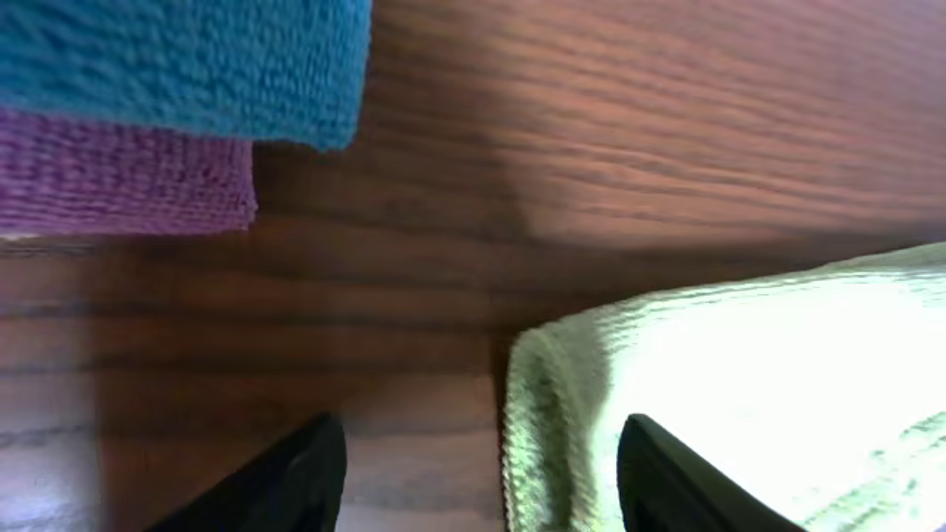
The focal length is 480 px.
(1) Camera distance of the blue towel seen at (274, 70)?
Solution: The depth is 56mm.
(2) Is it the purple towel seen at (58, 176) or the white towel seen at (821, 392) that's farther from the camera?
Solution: My answer is the white towel.
